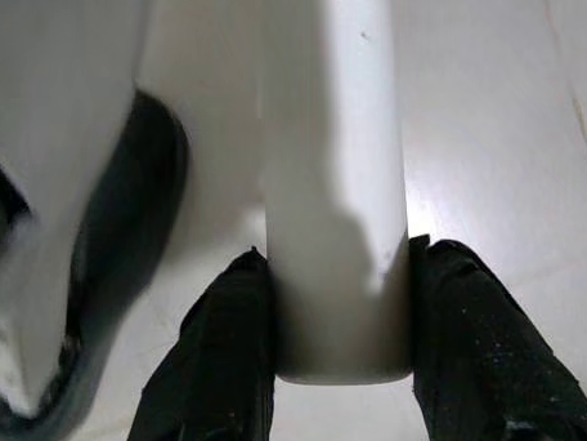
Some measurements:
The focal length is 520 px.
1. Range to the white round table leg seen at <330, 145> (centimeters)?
8.7 centimeters
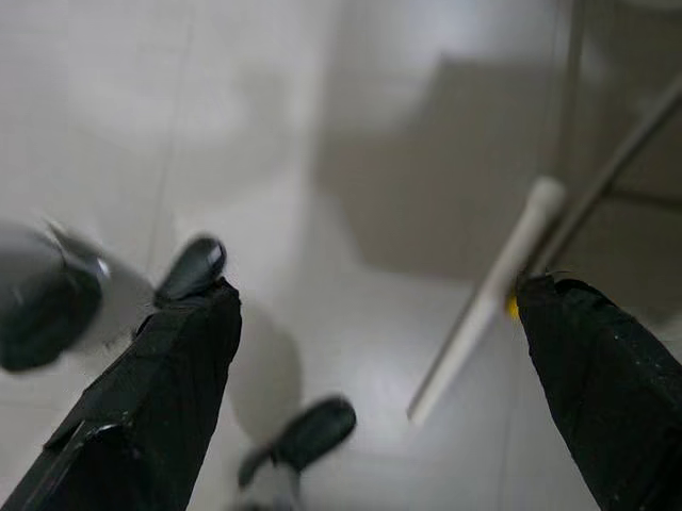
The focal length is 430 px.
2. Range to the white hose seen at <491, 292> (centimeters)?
65.7 centimeters
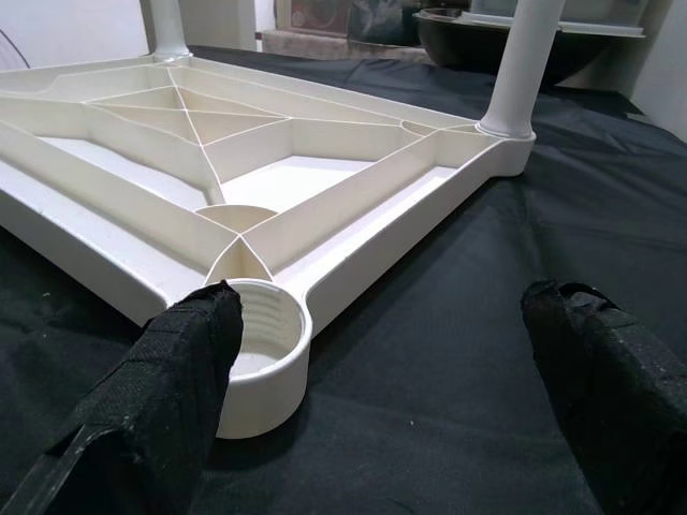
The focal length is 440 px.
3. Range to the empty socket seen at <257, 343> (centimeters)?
19.0 centimeters
